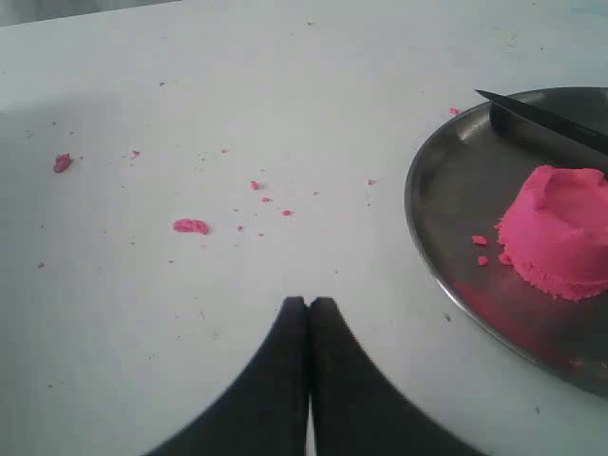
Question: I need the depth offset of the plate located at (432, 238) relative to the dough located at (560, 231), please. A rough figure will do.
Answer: 5 centimetres

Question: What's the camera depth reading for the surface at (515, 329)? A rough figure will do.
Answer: 25 centimetres

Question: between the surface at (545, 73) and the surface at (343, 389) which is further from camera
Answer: the surface at (545, 73)

